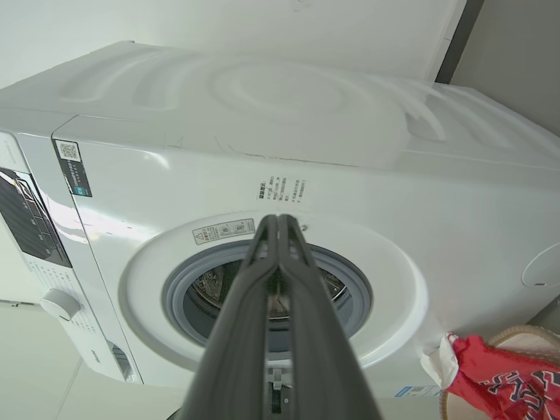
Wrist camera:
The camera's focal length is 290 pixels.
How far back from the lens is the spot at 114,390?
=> About 1.00 metres
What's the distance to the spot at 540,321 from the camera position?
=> About 0.50 metres
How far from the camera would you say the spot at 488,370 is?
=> About 0.45 metres
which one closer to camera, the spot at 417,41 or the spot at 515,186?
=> The spot at 515,186
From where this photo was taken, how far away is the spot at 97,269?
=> About 0.39 metres
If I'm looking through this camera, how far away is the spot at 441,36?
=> About 0.75 metres
